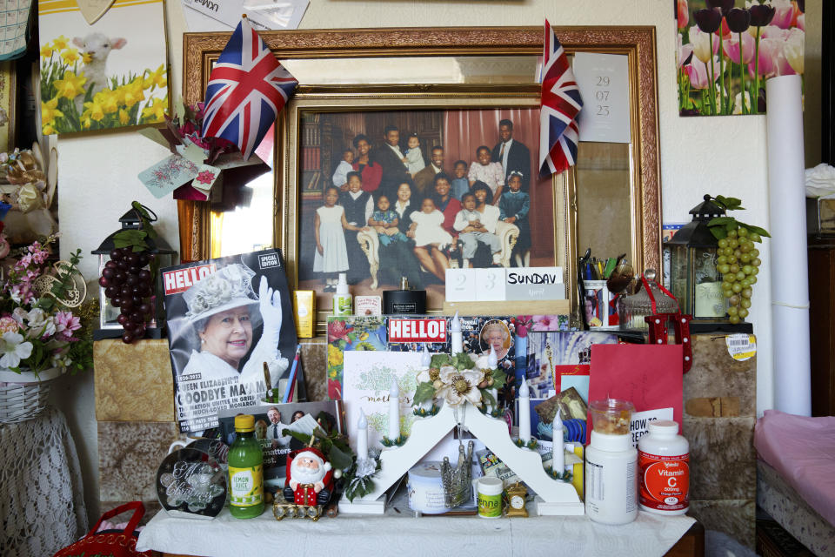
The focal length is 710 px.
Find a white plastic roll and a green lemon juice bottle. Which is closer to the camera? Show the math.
White plastic roll: pixel (789, 243), depth: about 139.4 cm
Green lemon juice bottle: pixel (245, 471), depth: about 115.1 cm
Compare the depths: 115.1 < 139.4
Closer: green lemon juice bottle
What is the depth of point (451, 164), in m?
1.44
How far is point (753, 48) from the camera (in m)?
1.44
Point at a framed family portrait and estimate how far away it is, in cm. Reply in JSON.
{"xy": [437, 156], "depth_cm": 144.4}
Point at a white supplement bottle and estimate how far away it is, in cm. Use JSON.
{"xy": [611, 464], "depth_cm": 111.9}
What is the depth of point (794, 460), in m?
1.23
